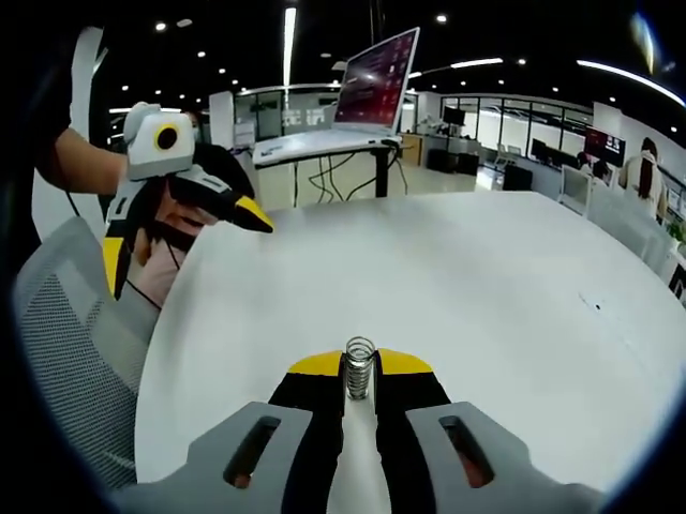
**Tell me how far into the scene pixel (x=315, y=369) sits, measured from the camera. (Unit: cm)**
About 9 centimeters.

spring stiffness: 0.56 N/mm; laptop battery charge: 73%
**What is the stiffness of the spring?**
0.56 N/mm

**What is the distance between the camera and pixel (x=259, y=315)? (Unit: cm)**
Approximately 22 centimeters.

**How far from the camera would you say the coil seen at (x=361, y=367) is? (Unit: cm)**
It's 12 centimeters away.

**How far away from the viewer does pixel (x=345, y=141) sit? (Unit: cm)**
Pixel (x=345, y=141) sits about 36 centimeters away.

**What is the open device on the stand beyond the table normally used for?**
Computer work, such as typing and browsing.

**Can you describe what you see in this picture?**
My gripper is holding a small metal spring over a white table in an office, with a person holding another gripper on the left and a laptop on a stand behind.

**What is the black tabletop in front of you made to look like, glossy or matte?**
The tabletop is white, not black.

